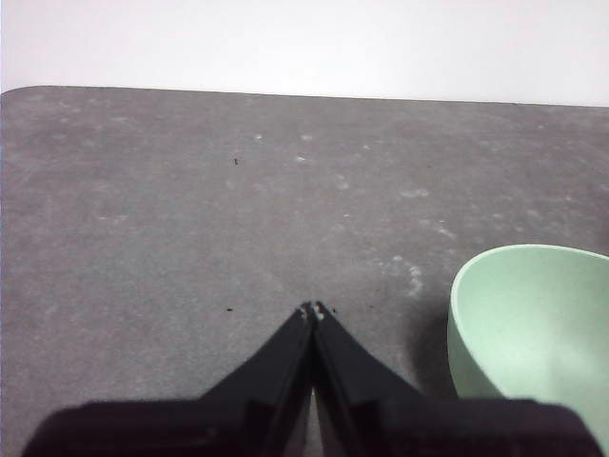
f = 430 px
When you look at this picture and think about how far things are from the camera, which would you say is nearer, point x=538, y=61 or point x=87, y=56? Return JSON.
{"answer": "point x=87, y=56"}
distance camera point x=130, y=19
Use m. Return JSON.
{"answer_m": 0.670}
Which is closer to the camera if you compare point x=140, y=340 and point x=559, y=168? Return JSON.
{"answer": "point x=140, y=340"}
Quick check: how far is point x=140, y=340 from point x=538, y=61? Use m. Return JSON.
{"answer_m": 0.827}
How far is it from point x=130, y=19 over to point x=440, y=34? Use m. Return JSON.
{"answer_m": 0.504}
Measure point x=87, y=56 to point x=400, y=57, straight line. Use m. Return JSON.
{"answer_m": 0.516}
What's the camera depth reading for point x=440, y=34? Use m. Return JSON.
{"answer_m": 0.744}
What distance separates point x=400, y=57 from the camera? Use m. Return JSON.
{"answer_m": 0.757}
